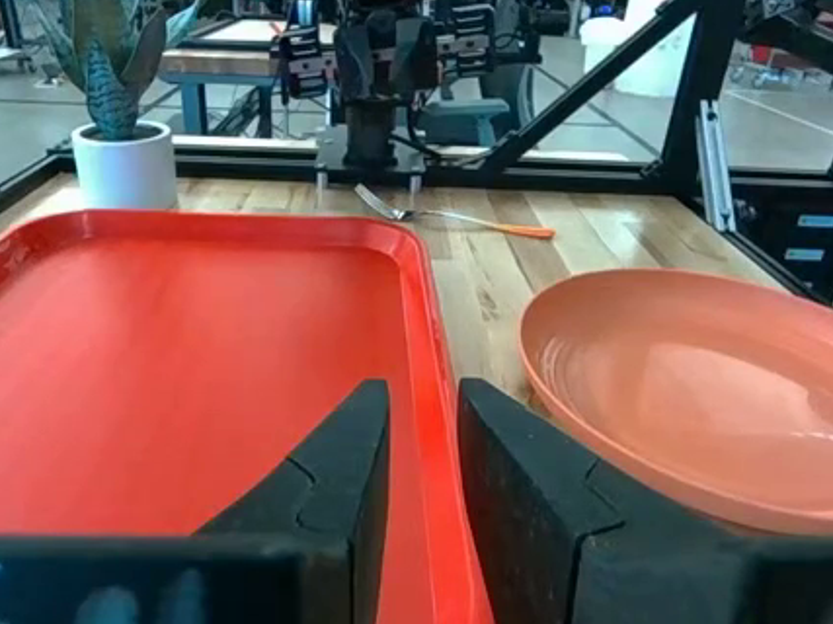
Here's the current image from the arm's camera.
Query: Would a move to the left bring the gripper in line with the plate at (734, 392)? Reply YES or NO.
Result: NO
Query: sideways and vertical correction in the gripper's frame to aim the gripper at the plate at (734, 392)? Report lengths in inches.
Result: 8.6 in right; 5.3 in down
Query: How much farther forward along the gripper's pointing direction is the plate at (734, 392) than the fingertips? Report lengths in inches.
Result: 10.2 in
